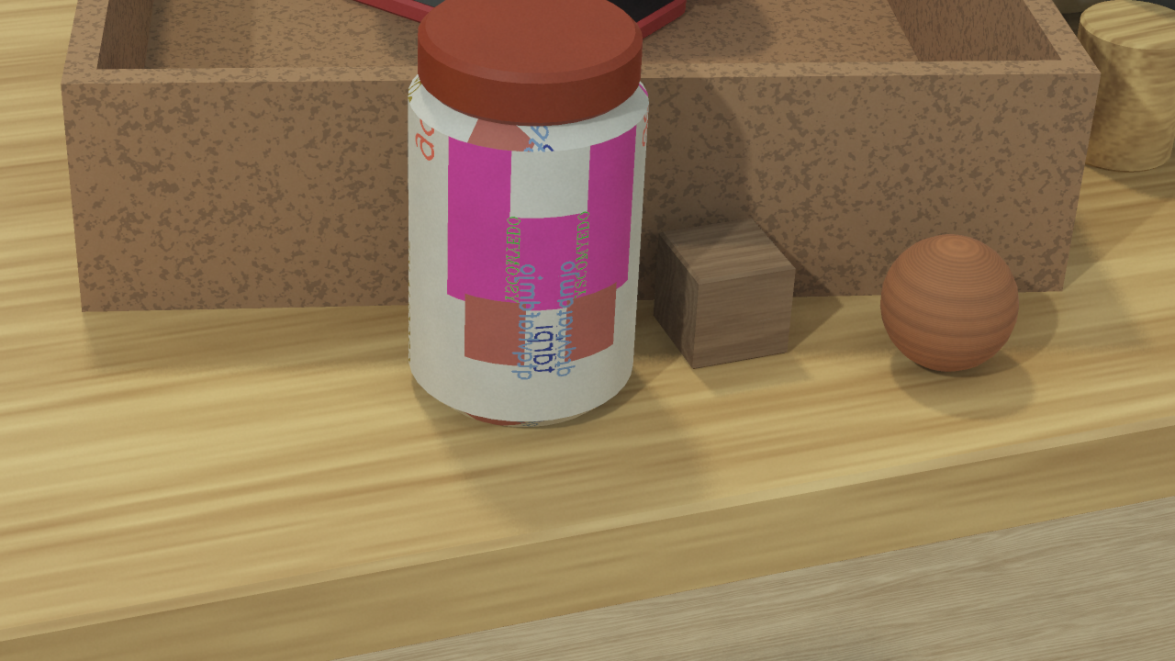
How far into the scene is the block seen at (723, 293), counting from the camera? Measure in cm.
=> 64.8 centimeters
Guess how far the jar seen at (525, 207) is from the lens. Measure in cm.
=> 58.7 centimeters
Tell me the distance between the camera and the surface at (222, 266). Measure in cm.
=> 67.0 centimeters
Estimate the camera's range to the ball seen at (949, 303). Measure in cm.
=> 63.9 centimeters
